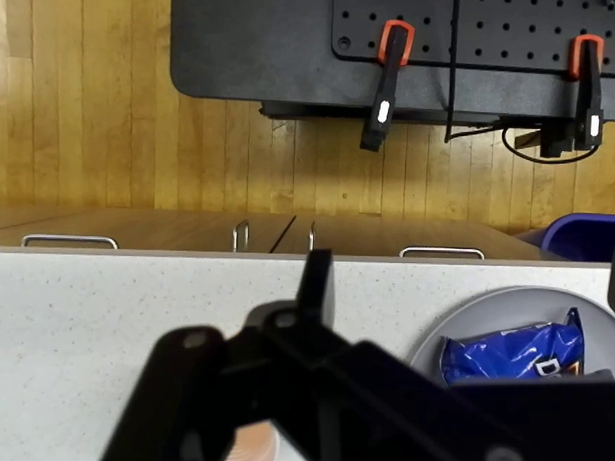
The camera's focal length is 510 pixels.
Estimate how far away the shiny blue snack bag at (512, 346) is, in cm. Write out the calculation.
True size ~ 13.3 cm
Opposite edges: (442, 352), (583, 341)
Size in the image = sqrt((583 - 442)**2 + (352 - 341)**2) = 141 px
Distance from the camera = focal length * true size / size in the image = 510 * 13.3 / 141 = 48.1 cm
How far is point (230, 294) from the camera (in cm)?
49.1
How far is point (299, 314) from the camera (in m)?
0.116
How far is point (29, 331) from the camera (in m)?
0.479
